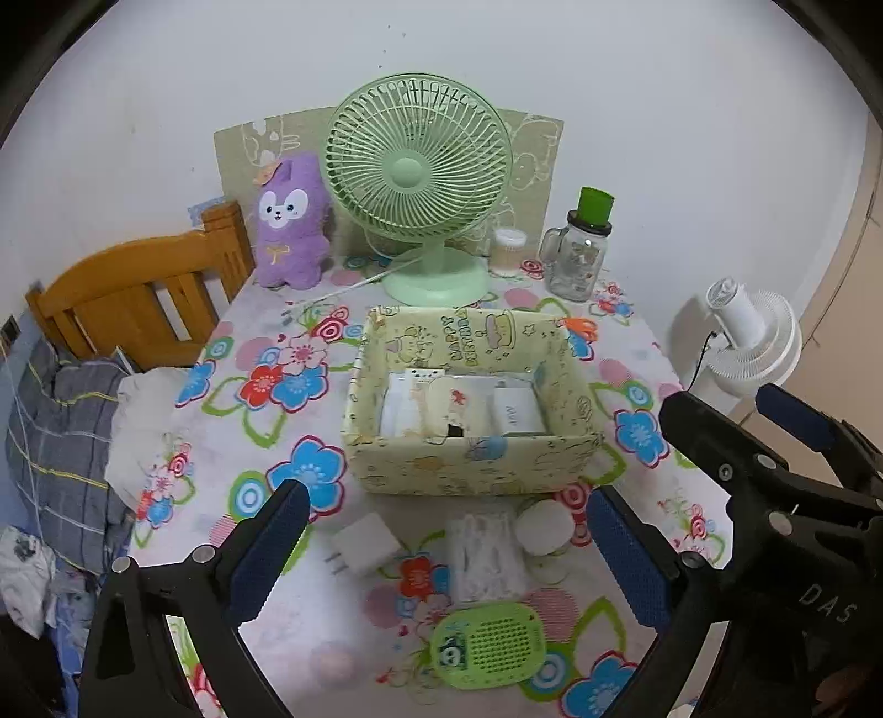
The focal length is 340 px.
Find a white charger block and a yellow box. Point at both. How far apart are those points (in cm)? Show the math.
White charger block: at (366, 544), depth: about 25.1 cm
Yellow box: at (403, 337), depth: about 35.2 cm
Difference in the image plane: about 18.1 cm
Depth difference = 35.2 - 25.1 = 10.1 cm
Straight-line distance = sqrt(difference in the image plane^2 + depth difference^2) = sqrt(18.1^2 + 10.1^2) = 20.7 cm
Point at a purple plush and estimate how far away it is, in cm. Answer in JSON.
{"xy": [292, 205], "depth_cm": 43.8}
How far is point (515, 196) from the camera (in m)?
0.53
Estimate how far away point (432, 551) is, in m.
0.27
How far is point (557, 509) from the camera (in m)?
0.29
